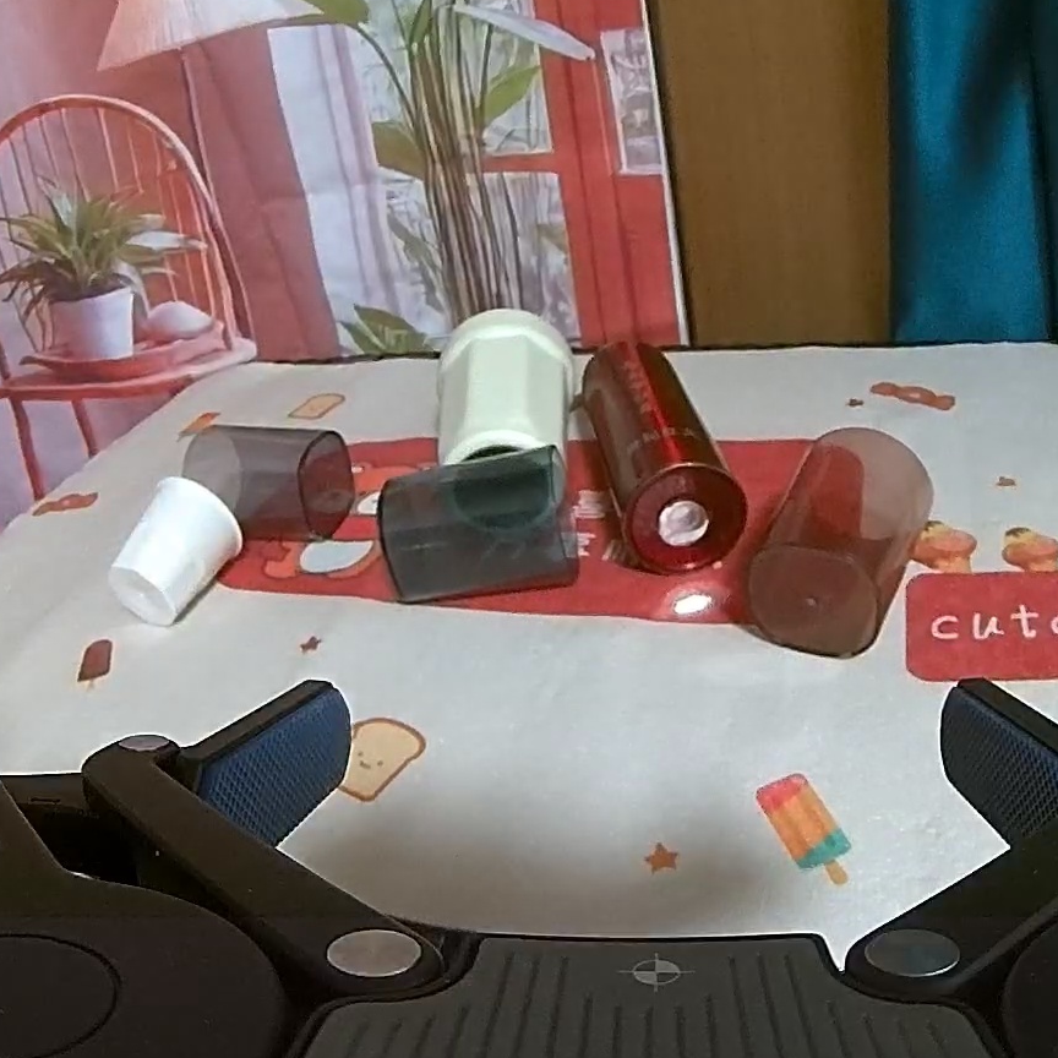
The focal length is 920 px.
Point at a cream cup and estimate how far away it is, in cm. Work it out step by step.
Pixel: (497, 386)
Edge pixels: (436, 386), (574, 386)
Span in the image = 574 - 436 = 138 px
Actual span: about 8.4 cm
Depth = focal length * actual span / span in the image = 920 * 8.4 / 138 = 56.0 cm
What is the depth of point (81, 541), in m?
0.555
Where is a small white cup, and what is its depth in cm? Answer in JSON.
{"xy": [176, 546], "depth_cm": 45.7}
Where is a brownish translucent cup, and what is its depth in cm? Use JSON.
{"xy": [841, 539], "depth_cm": 37.1}
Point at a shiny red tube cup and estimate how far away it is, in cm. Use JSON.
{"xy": [667, 472], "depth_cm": 44.0}
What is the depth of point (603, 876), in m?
0.306
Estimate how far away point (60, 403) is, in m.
1.021
